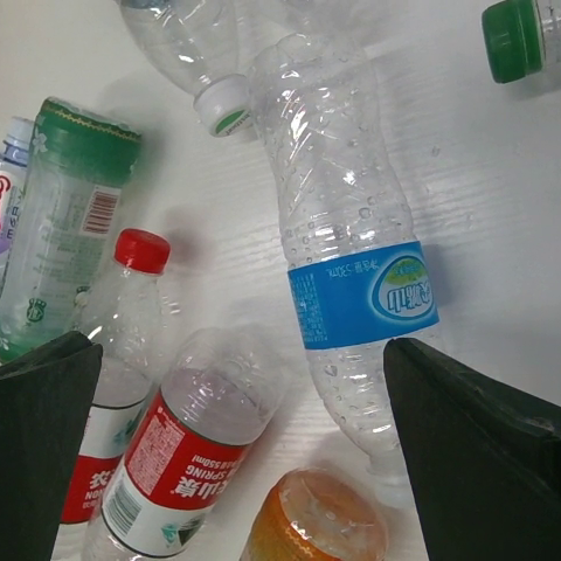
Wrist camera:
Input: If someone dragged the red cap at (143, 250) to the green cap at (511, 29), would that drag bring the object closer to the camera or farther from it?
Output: closer
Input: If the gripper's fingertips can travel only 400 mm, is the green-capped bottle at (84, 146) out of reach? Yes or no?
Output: No
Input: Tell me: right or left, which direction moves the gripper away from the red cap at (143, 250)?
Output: right
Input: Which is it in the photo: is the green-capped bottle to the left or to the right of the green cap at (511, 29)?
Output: left
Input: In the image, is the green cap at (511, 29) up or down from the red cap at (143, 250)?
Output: up
